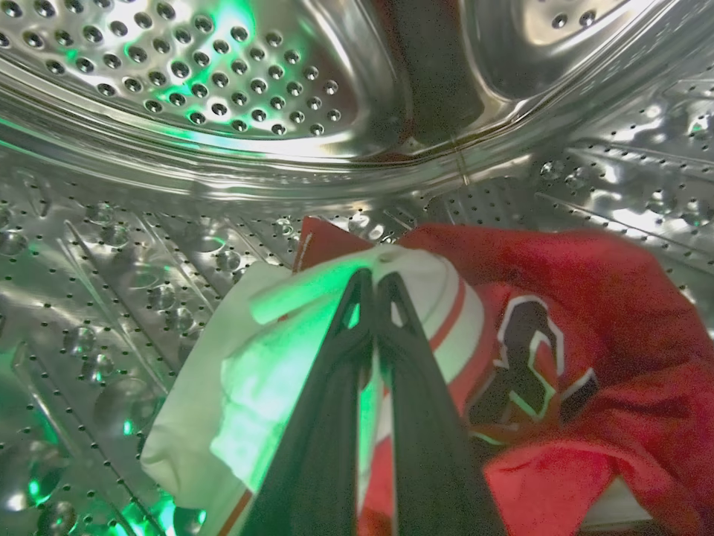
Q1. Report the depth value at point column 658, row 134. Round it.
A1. Approximately 21 centimetres.

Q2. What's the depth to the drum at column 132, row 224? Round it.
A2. Approximately 22 centimetres.

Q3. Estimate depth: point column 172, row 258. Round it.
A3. Approximately 23 centimetres.

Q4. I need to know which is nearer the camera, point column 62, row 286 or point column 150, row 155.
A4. Point column 62, row 286.

